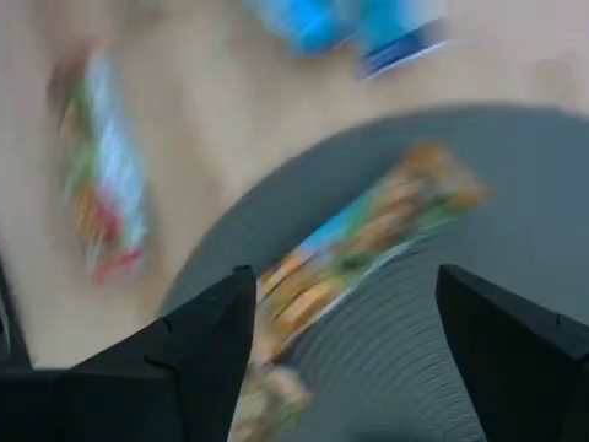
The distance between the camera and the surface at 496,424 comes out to 77 millimeters.
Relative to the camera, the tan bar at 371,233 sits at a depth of 198 millimeters.
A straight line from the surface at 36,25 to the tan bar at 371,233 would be 241 millimeters long.
